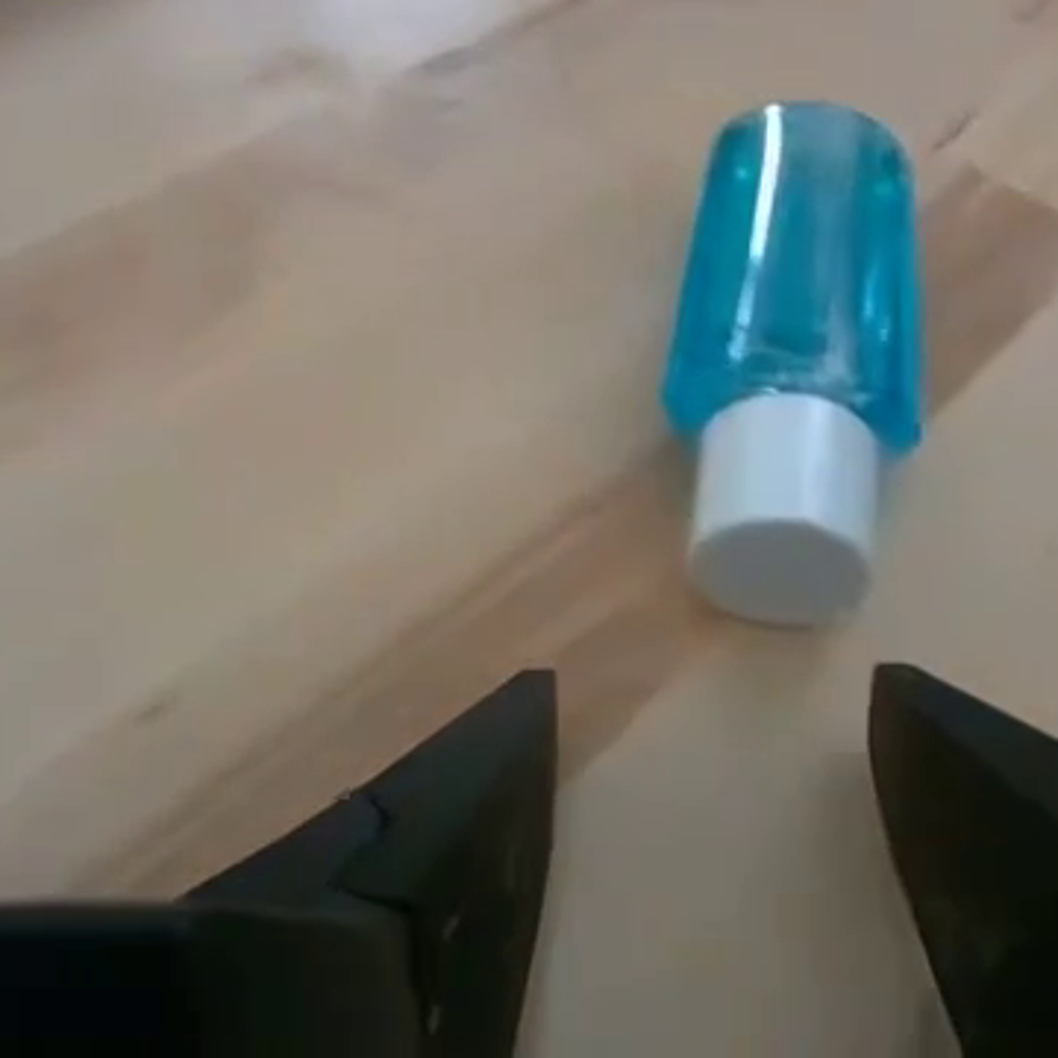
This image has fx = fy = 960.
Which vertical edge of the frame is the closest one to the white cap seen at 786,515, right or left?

Right

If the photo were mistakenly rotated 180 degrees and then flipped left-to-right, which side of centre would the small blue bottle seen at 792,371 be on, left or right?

Right

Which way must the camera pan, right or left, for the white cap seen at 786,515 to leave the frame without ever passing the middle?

Left

